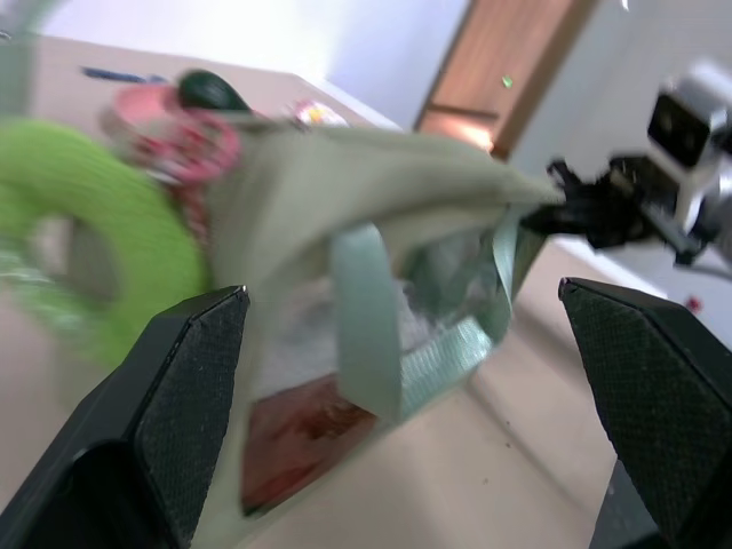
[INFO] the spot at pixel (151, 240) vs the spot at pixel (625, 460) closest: the spot at pixel (625, 460)
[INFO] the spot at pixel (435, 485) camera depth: 24.8 cm
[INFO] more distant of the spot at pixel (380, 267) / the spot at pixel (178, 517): the spot at pixel (380, 267)
